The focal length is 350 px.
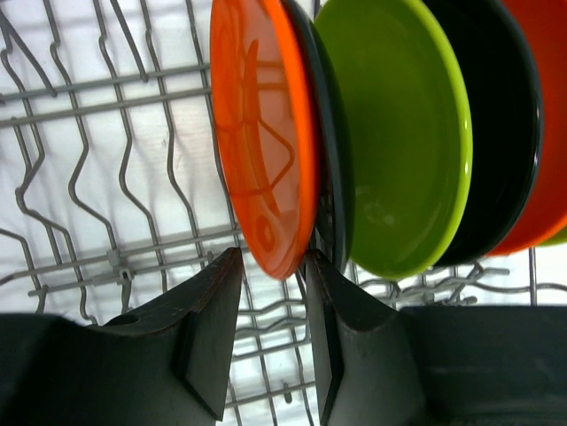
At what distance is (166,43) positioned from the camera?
22.7 centimetres

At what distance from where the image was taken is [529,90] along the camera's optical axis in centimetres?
11.9

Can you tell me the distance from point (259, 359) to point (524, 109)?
9.59 inches

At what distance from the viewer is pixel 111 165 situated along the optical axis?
23.6cm

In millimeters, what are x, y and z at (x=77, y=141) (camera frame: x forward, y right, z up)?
(230, -140, 51)

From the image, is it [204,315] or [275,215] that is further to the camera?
[275,215]

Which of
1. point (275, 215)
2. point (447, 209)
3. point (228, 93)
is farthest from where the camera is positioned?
point (228, 93)

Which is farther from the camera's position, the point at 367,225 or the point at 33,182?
the point at 33,182

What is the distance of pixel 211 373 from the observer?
92 millimetres

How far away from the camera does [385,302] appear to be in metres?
0.284

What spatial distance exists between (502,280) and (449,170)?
22.4cm

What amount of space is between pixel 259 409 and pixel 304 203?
0.235 metres

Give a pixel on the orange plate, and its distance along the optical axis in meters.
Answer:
[261, 134], 0.156 meters

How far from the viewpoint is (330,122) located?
0.373 feet

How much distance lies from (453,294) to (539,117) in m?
0.205

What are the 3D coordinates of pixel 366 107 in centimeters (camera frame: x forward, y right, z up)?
(16.8, 3.9, 5.3)

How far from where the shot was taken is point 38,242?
9.41 inches

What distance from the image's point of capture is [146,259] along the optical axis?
251mm
